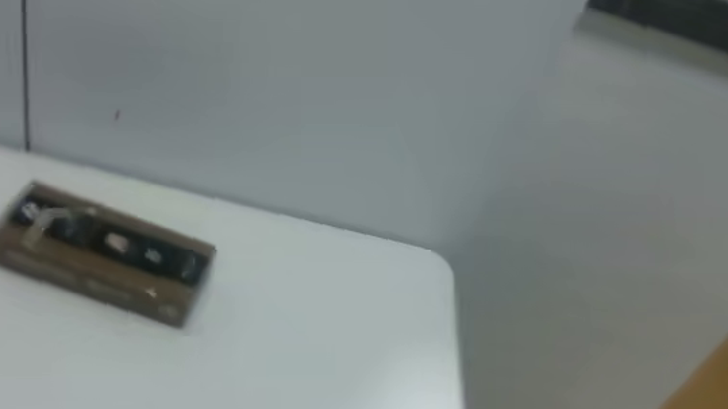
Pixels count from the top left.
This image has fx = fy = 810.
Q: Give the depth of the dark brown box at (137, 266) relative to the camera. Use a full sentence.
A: From the viewpoint of this photo, the dark brown box at (137, 266) is 25 inches away.
